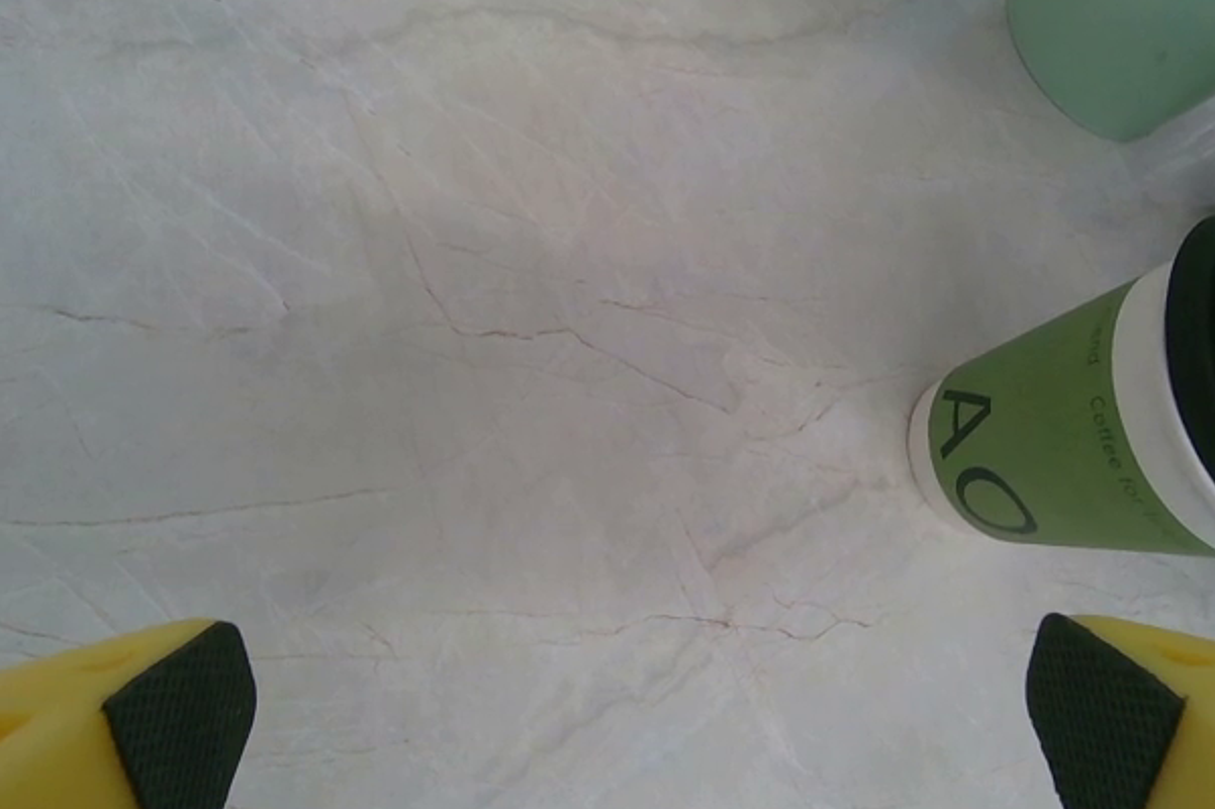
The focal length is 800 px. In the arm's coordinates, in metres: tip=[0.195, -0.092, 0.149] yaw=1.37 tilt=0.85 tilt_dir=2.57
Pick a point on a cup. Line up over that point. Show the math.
Cup: pixel (1068, 450)
Going straight down, the gripper lands at: (445, 644)
Error right in the image ≈ 0.152 m
Error up in the image ≈ 0.048 m
Image right, in the arm's axes = (cos(yaw), sin(yaw)) = (cos(1.37), sin(1.37)) = (0.199, 0.980)
Image up, in the arm's axes = (-sin(yaw), cos(yaw)) = (-0.980, 0.199)
Move = error right × image right + error up × image up = 0.152 × (0.199, 0.980) + 0.048 × (-0.980, 0.199) = (-0.017, 0.159) m
Goal = tip + move = (0.195, -0.092) + (-0.017, 0.159) = (0.178, 0.067) m
Distance to move = √((-0.017)² + 0.159²) = 0.160 m
Lined up before the move (within 0.02 m)? 0.160 ≥ 0.02, so no
